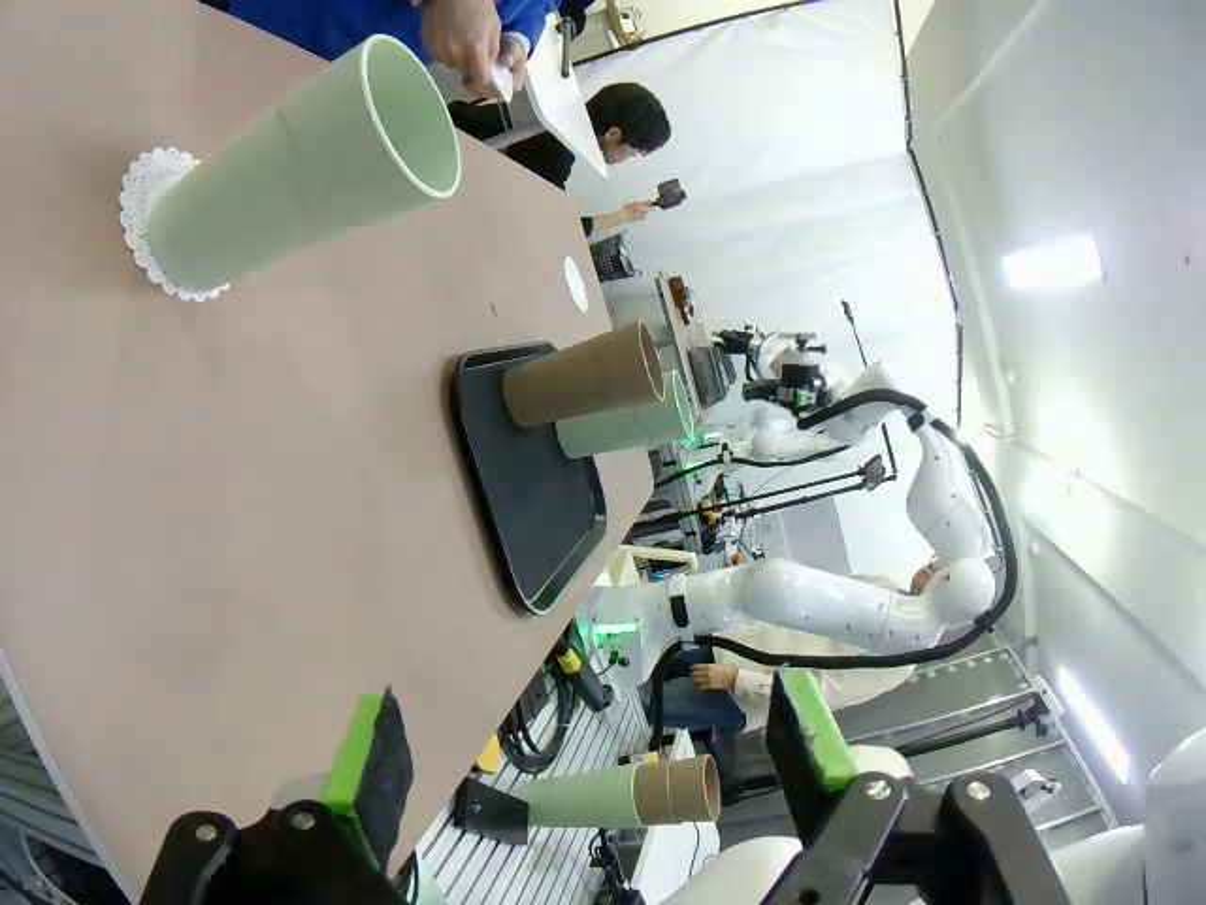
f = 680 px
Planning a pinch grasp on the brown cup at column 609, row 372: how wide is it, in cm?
Roughly 7 centimetres.
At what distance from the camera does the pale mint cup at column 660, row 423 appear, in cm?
Approximately 80 centimetres.
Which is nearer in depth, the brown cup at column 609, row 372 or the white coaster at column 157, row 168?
That would be the white coaster.
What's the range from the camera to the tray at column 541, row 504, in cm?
About 74 centimetres.
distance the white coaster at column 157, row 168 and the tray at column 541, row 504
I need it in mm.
It's about 516 millimetres.
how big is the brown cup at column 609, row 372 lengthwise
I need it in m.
Roughly 0.16 metres.
